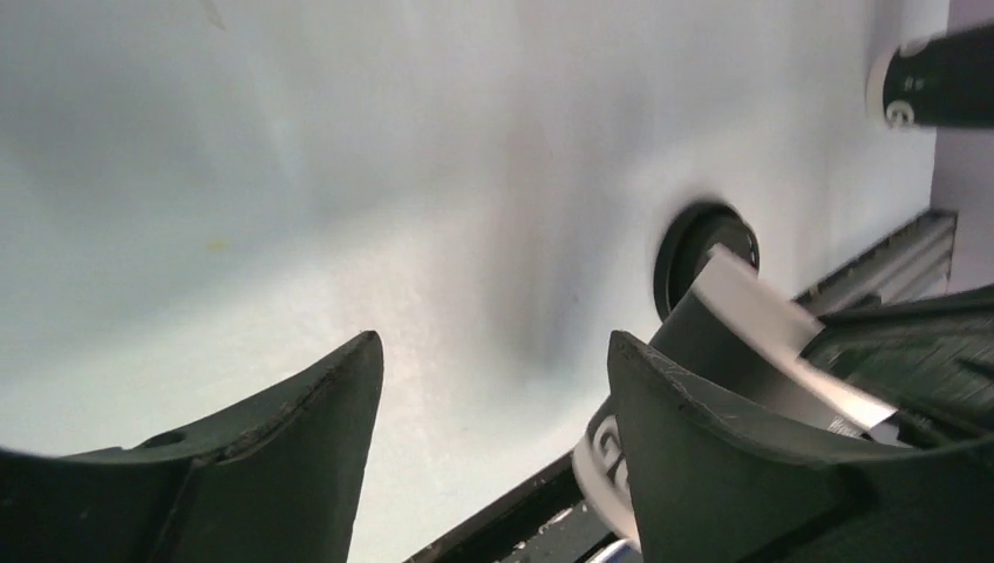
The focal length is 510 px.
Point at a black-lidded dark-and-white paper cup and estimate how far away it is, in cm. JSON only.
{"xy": [930, 82], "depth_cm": 37.3}
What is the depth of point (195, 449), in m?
0.07
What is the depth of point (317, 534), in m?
0.10
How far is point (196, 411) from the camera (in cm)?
17.7
